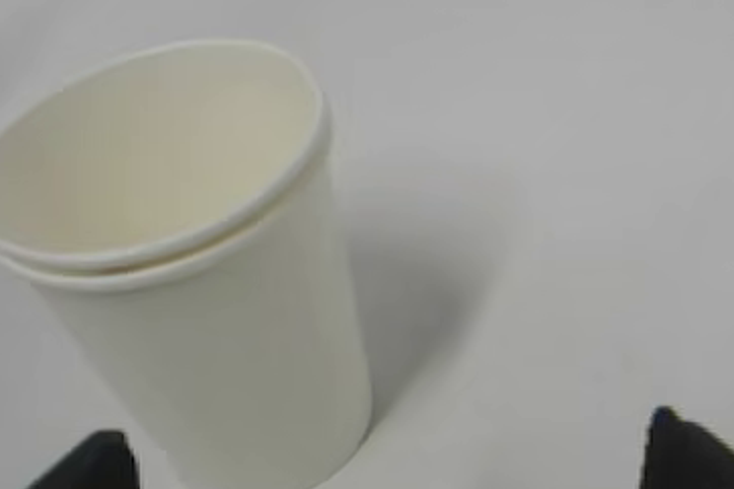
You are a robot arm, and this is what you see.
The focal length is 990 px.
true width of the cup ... 6.4 centimetres
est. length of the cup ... 10.6 centimetres
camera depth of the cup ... 19.0 centimetres
